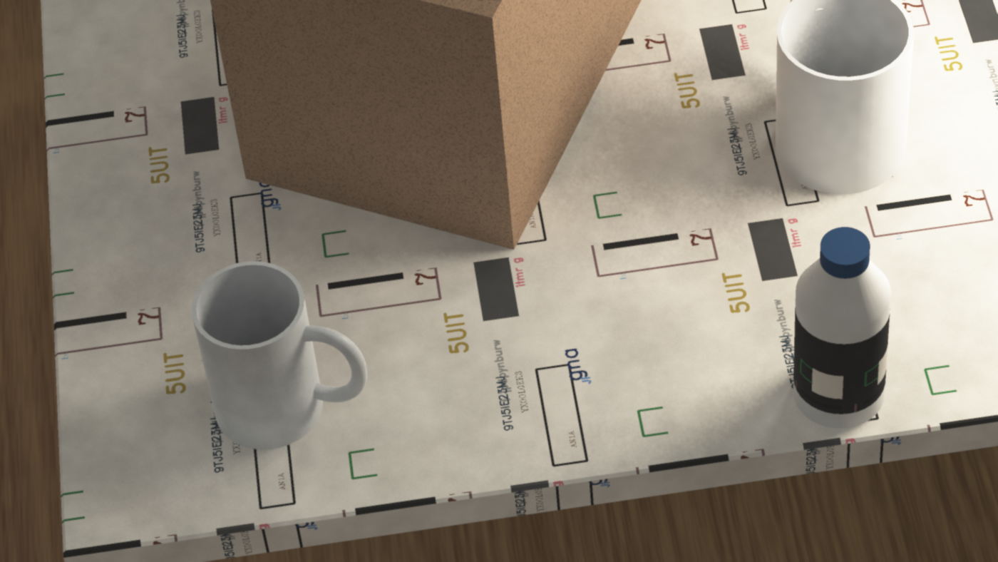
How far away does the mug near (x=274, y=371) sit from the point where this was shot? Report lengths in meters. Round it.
around 1.8 meters

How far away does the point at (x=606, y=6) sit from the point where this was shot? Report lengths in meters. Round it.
around 2.0 meters

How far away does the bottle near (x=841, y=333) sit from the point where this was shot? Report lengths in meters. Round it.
around 1.7 meters

